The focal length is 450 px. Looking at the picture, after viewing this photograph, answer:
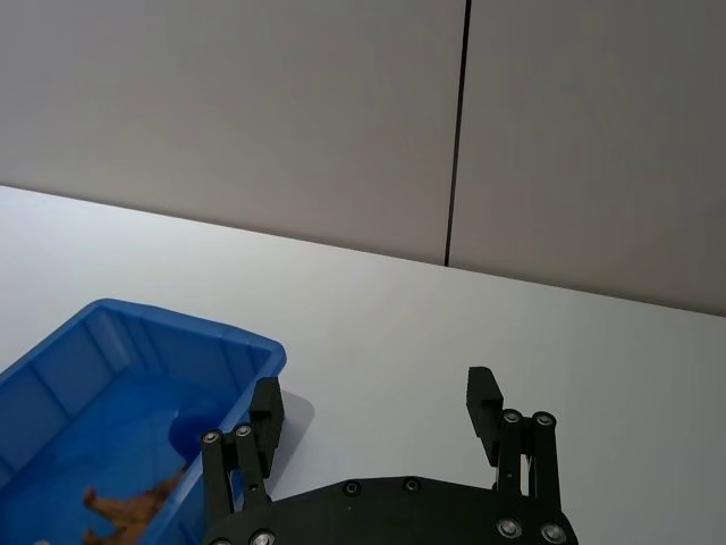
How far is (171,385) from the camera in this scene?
37.3cm

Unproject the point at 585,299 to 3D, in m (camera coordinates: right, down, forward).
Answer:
(0.223, 0.026, 0.442)

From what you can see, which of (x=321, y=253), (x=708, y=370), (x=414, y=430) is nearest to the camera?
(x=414, y=430)

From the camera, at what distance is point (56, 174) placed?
668mm

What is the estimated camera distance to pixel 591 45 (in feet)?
1.10

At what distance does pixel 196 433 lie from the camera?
29.4 centimetres

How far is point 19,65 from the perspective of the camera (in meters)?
0.56

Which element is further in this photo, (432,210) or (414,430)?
(432,210)

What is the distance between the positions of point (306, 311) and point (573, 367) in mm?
248

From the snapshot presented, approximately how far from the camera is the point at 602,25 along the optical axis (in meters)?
0.33

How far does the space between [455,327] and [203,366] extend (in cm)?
22.5

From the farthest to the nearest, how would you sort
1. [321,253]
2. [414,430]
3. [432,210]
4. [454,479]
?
[321,253]
[432,210]
[414,430]
[454,479]

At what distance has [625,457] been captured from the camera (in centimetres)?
30.9

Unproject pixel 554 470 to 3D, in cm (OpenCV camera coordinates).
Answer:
(5.7, 5.8, 13.1)

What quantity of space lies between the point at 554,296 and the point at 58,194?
0.73 metres

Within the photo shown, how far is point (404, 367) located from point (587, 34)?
29.7 centimetres

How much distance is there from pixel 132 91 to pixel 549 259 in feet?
1.68

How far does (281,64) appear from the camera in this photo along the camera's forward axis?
1.442 feet

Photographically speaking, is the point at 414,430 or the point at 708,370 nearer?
the point at 414,430

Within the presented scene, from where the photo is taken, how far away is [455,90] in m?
0.39

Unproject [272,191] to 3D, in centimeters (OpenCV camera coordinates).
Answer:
(-10.6, -9.8, 53.6)

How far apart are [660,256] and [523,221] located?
4.89 inches

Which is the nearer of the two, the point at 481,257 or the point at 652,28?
the point at 652,28
